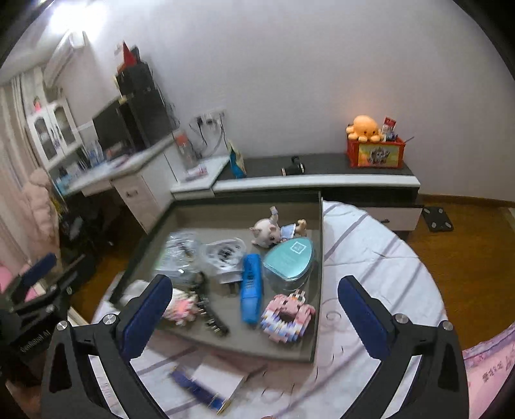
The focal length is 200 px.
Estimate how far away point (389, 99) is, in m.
0.801
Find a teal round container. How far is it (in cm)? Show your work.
Pixel: (286, 265)
Endpoints: (265, 276), (313, 256)
Apparent span = √((313 - 265)² + (276 - 256)²) = 52 px
Actual span ≈ 6.5 cm
Distance = focal length · actual span / apparent span = 200 · 6.5 / 52 = 25.0 cm
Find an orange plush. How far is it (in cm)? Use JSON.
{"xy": [363, 130], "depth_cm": 83.3}
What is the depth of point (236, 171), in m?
1.124
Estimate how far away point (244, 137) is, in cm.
123.3
